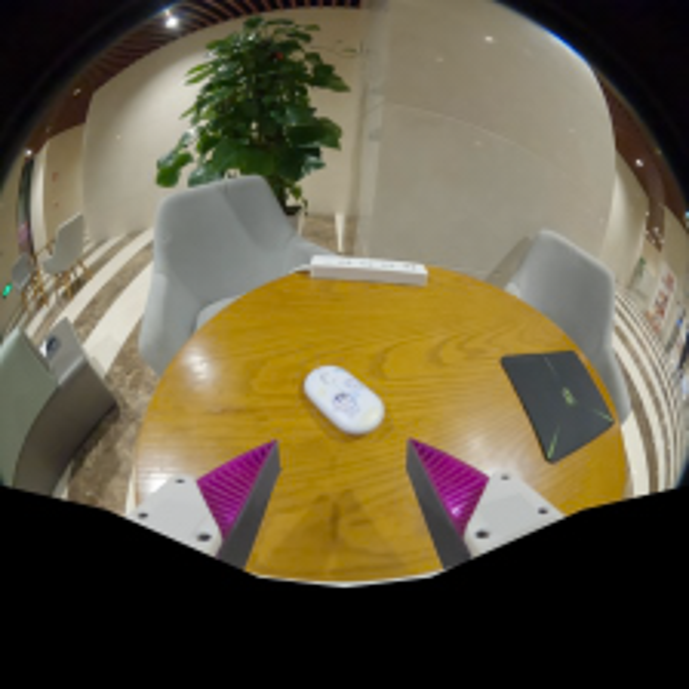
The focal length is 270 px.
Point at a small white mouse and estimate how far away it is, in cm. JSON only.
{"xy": [336, 392], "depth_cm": 30.5}
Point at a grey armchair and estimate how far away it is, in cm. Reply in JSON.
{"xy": [216, 241], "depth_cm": 88.8}
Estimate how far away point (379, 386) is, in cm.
34.0
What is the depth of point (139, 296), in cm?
174.4
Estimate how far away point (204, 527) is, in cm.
6.5
